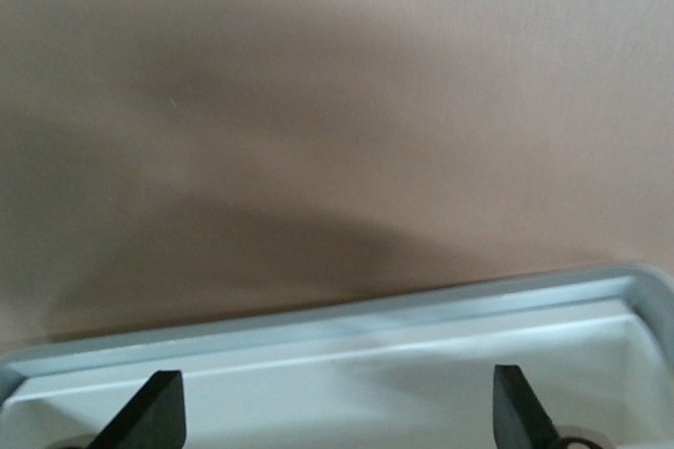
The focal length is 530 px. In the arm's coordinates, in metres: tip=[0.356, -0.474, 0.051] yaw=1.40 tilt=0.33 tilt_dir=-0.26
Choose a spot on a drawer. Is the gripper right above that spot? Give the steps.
Drawer: at (345, 323)
Going straight down, the gripper lands at: (353, 275)
Gap right in the image ≈ -0.002 m
Gap up in the image ≈ -0.012 m
Image right, in the arm's axes = (cos(yaw), sin(yaw)) = (cos(1.40), sin(1.40)) = (0.170, 0.985)
Image up, in the arm's axes = (-sin(yaw), cos(yaw)) = (-0.985, 0.170)
Move = gap right × image right + gap up × image up = -0.002 × (0.170, 0.985) + (-0.012) × (-0.985, 0.170) = (0.011, -0.004) m
Goal = tip + move = (0.356, -0.474) + (0.011, -0.004) = (0.367, -0.478) m
Distance to move = √(0.011² + (-0.004)²) = 0.012 m
Lined up (within 0.02 m)? 0.012 < 0.02, so yes
